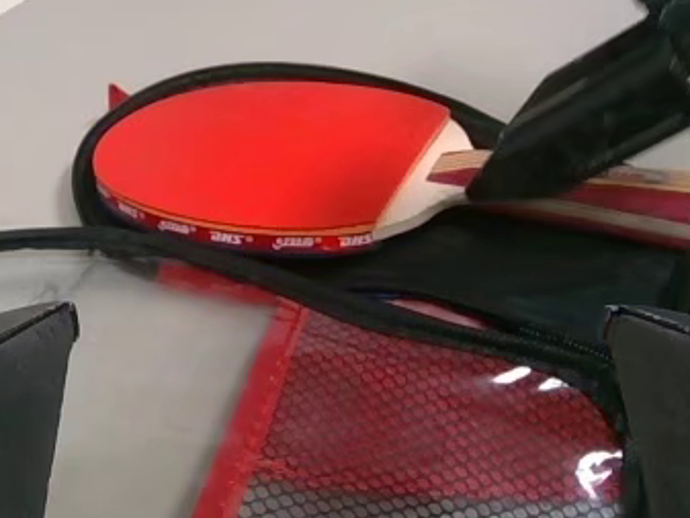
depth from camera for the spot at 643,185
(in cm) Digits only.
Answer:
29.5
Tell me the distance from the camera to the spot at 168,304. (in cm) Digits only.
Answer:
29.7
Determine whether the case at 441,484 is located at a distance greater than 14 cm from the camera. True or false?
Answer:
True
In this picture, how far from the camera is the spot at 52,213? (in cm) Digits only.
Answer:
35.4
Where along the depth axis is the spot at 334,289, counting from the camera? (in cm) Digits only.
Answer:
27.8
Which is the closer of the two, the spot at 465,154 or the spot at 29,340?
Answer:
spot at 29,340
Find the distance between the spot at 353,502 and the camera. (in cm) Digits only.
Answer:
21.4
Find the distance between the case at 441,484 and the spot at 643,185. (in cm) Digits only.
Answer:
14.0
